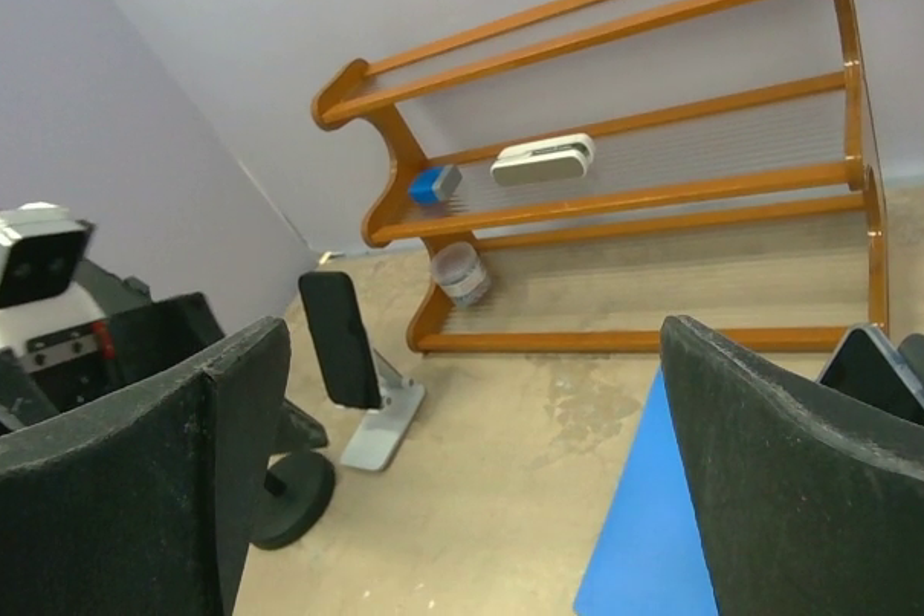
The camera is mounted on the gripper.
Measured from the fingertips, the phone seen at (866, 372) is 14.5 inches away.
